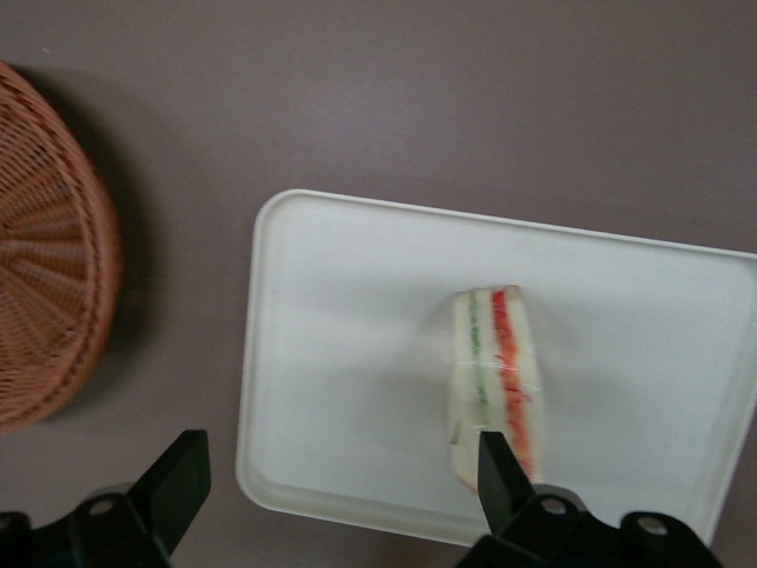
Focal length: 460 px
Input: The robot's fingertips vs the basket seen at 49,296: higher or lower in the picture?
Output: Lower.
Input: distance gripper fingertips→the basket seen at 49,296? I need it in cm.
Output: 32.5 cm.
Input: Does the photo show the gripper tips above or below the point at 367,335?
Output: Below.
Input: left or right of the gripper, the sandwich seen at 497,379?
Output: Right.
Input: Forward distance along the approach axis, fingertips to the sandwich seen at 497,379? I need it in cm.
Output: 13.1 cm.
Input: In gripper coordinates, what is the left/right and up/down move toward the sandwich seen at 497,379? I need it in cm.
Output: Right 8.8 cm / down 2.8 cm.
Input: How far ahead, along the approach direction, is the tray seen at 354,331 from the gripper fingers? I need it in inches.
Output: 7.7 in.
